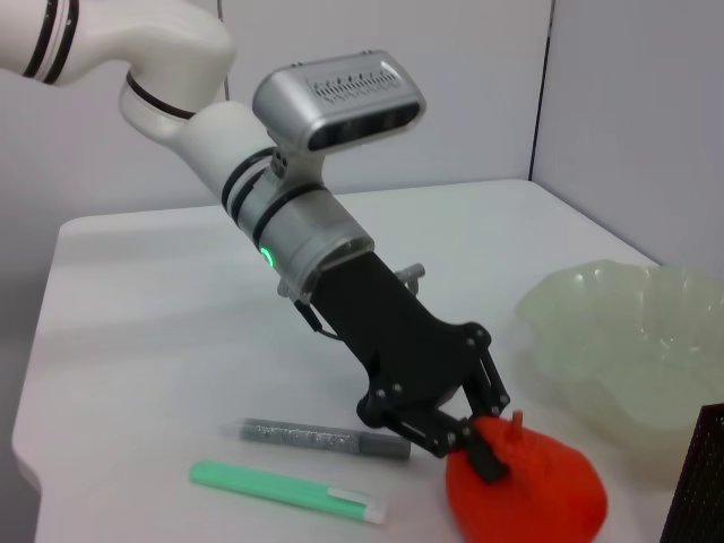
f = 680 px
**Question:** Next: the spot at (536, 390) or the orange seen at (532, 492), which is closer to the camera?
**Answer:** the orange seen at (532, 492)

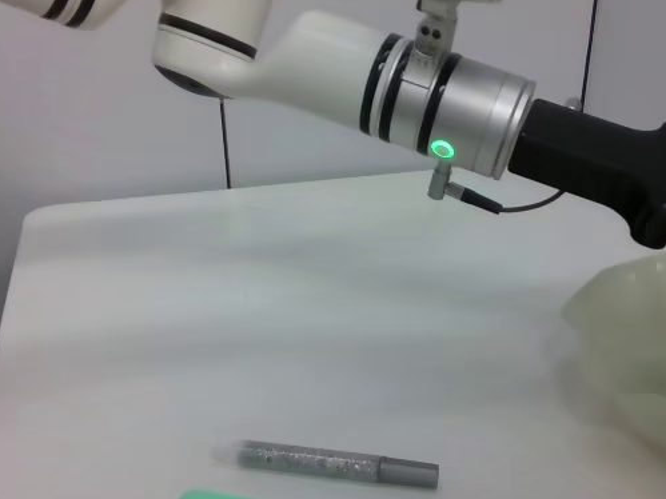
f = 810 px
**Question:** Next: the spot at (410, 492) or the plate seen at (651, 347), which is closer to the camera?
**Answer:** the spot at (410, 492)

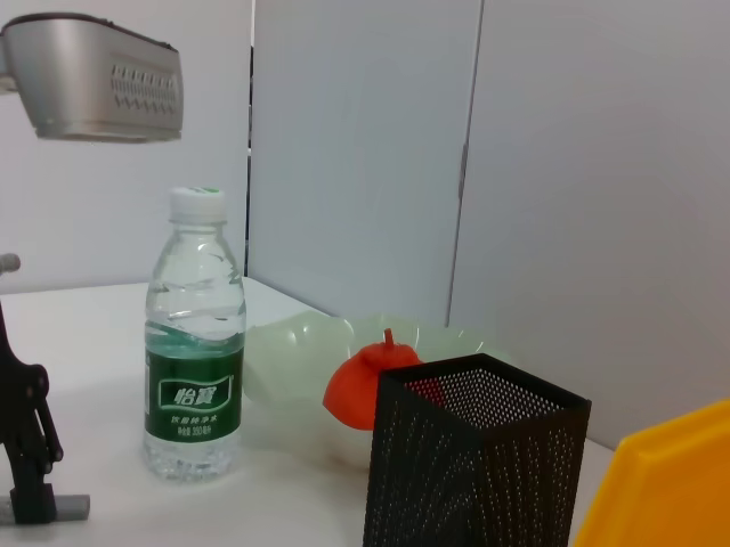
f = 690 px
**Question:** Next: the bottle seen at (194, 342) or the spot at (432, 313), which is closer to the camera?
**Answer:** the bottle seen at (194, 342)

